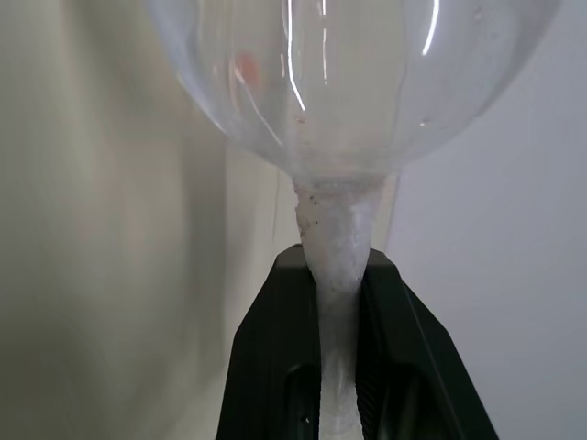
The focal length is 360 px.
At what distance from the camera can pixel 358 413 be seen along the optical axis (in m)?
0.08

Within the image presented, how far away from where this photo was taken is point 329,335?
7.2cm

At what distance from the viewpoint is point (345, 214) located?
0.07m

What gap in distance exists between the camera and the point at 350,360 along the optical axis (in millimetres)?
73

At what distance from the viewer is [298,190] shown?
0.07 m

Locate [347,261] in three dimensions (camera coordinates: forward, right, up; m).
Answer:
(0.070, 0.011, -0.008)

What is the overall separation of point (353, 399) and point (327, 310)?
0.069 feet

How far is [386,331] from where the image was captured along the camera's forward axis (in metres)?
0.06

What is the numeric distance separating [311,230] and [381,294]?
0.057 feet

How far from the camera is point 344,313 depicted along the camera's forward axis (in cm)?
7.2

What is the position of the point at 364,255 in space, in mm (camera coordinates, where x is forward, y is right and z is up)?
(72, 15, -7)

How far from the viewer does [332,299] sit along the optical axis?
0.07 m

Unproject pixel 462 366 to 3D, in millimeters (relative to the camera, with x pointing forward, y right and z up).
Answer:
(62, 30, -25)

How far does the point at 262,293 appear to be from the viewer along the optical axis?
6.6 cm
